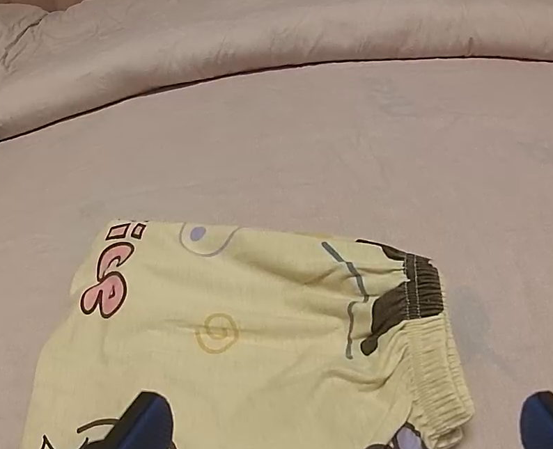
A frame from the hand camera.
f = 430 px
how far away is the surface at (99, 128) from the surface at (143, 108)
Reply in plain English.
Estimated: 0.073m.
Estimate how far from the lens the surface at (193, 270) is. Reply in plain English.
Approximately 0.264m.
Ranking the surface at (351, 403) and the surface at (516, 283) by distance from the camera, which comes out farther? Reply in plain English.
I think the surface at (516, 283).
Depth estimate for the surface at (99, 128), please. Reply in plain English.
Somewhere near 0.598m.
